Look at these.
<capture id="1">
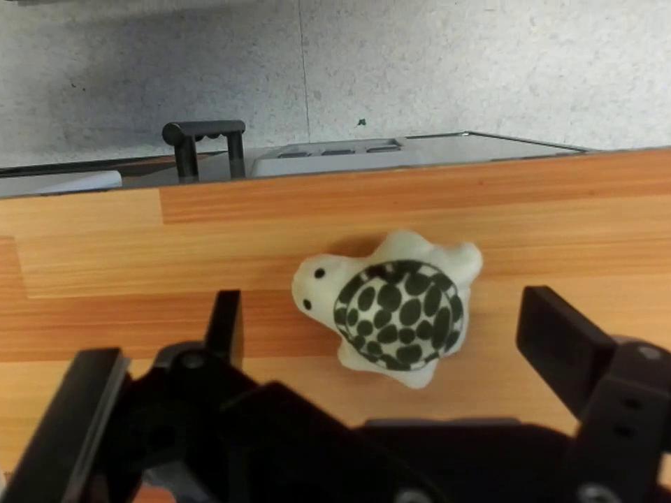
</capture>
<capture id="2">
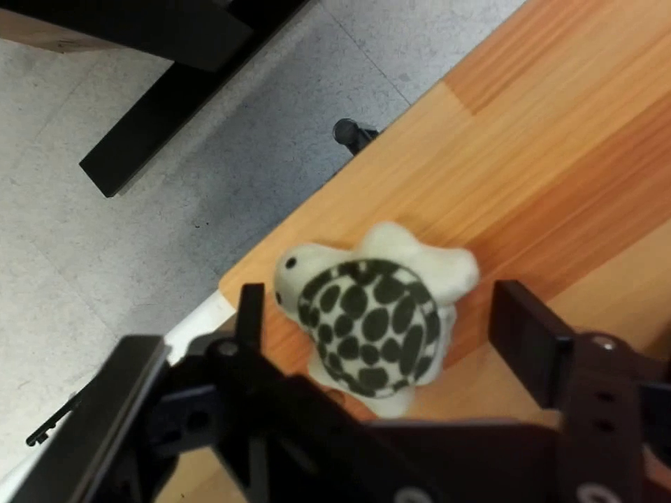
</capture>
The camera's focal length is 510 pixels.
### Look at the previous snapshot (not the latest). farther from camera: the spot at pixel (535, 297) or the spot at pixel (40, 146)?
The farther one is the spot at pixel (40, 146).

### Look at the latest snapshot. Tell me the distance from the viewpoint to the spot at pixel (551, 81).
16.0 centimetres from the camera.

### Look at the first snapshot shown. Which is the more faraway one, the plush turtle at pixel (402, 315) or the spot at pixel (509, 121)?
That would be the spot at pixel (509, 121).

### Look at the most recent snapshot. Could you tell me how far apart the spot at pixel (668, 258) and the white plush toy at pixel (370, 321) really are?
roughly 9.5 centimetres

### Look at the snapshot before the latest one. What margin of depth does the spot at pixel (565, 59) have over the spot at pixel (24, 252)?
About 50.2 centimetres further away.

